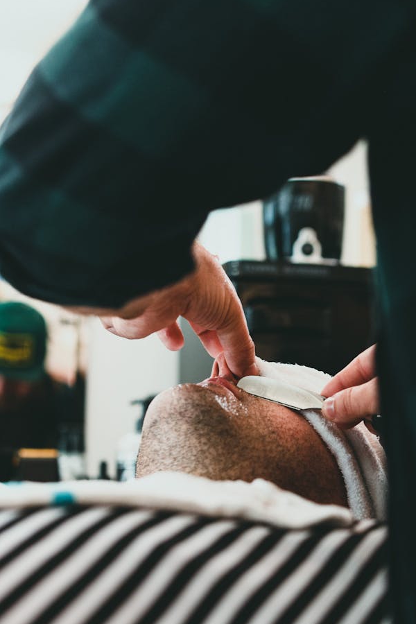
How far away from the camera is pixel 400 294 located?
507mm

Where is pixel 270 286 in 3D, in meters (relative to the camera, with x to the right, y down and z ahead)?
(0.20, -0.08, 2.37)

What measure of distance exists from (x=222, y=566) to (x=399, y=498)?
0.48ft

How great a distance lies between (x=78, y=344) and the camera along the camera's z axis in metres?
3.00

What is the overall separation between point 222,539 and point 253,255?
2.68m

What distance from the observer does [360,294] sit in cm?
250

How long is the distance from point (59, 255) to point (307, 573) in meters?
0.31

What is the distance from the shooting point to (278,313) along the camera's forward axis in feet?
7.82

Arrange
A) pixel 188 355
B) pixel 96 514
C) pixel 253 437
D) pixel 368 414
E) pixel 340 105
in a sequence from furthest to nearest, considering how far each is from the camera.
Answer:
1. pixel 188 355
2. pixel 253 437
3. pixel 368 414
4. pixel 96 514
5. pixel 340 105

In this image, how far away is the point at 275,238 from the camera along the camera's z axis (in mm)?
2657

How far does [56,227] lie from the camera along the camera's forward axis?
576 millimetres

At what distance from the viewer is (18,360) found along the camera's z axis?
2.55 meters

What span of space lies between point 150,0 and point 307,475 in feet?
3.04

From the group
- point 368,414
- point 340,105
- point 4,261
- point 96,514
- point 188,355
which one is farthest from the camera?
point 188,355

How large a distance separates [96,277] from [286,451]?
0.73 m

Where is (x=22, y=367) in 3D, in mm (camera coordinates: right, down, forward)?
(-631, 187, 2574)

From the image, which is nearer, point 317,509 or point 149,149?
point 149,149

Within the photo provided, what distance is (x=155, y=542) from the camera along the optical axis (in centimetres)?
57

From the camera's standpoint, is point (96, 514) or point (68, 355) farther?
point (68, 355)

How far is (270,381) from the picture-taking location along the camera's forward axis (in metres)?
1.31

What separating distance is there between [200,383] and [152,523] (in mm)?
711

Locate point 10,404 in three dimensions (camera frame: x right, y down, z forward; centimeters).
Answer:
(-67, 32, 259)

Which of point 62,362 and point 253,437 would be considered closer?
point 253,437
